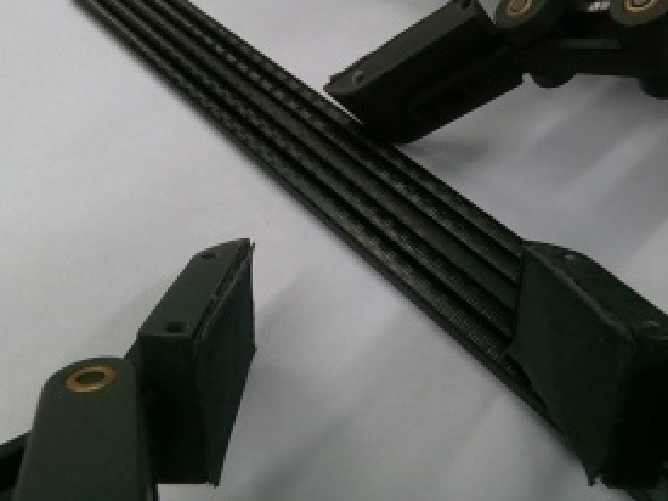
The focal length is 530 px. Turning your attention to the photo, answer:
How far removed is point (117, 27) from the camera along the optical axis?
0.153m

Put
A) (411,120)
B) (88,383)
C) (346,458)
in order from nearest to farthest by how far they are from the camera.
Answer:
(88,383) < (346,458) < (411,120)

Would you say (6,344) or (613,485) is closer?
(613,485)

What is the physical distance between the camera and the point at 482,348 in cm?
10.9

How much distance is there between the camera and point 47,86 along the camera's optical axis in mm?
145

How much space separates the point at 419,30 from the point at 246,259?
60mm

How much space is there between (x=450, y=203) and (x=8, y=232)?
0.104 metres

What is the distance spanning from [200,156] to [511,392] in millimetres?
93

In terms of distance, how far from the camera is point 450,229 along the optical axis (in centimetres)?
12.2

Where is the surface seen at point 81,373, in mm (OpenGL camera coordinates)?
(-32, -15, -67)

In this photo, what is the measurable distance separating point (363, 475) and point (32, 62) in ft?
0.464

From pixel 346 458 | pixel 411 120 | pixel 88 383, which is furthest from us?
pixel 411 120

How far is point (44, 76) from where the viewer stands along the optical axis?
0.147 meters

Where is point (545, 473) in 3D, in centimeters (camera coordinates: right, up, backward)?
(4.1, -4.3, -10.1)

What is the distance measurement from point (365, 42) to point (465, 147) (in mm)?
47

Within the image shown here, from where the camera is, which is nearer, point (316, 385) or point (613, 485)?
point (613, 485)

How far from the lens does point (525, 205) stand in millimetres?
131

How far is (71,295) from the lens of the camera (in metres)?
0.116

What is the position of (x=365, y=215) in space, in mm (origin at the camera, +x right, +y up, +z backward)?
(7, 8, -124)

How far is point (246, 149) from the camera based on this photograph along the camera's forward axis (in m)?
0.134

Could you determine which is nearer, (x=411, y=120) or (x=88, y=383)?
(x=88, y=383)

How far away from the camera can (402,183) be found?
0.128 meters

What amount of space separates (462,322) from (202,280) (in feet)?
0.189
